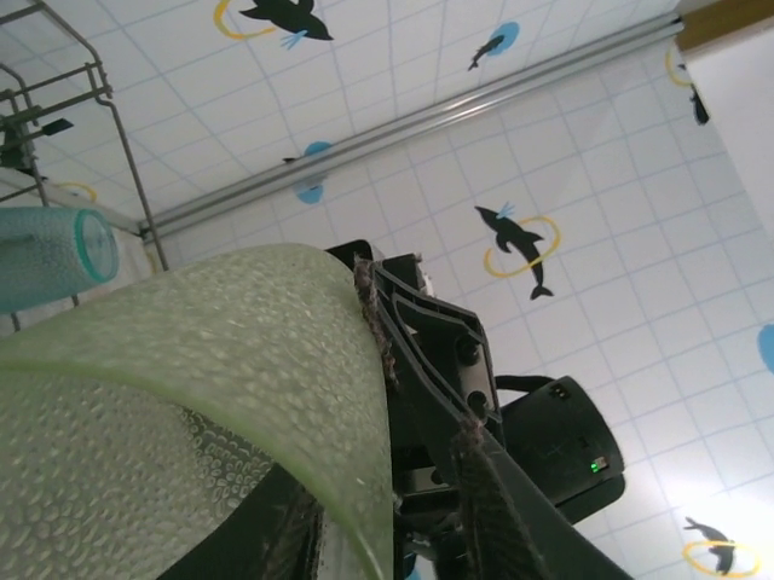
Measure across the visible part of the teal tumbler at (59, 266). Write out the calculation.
Real span ≈ 6.3 cm
Opposite edges: (59, 207), (59, 299)
Span in the image = 299 - 207 = 92 px
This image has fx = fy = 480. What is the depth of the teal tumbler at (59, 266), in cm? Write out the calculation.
Depth = focal length × real span / span in the image = 480 × 6.3 / 92 = 32.9 cm
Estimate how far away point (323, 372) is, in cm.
9.6
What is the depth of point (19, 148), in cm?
40.2
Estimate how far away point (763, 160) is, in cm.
77.4
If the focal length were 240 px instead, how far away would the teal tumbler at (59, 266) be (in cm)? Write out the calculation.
Depth = focal length × real span / span in the image = 240 × 6.3 / 92 = 16.4 cm
